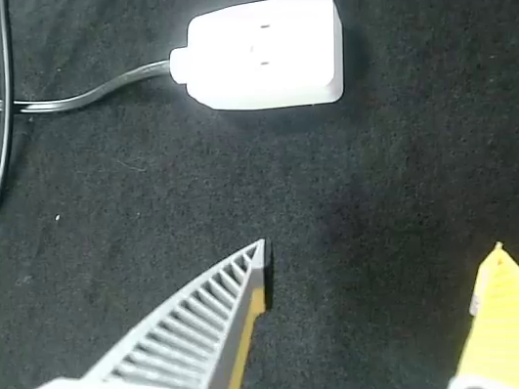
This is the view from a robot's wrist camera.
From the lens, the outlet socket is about 0.119 metres away.
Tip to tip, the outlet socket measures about 0.050 metres.
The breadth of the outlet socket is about 0.029 metres.
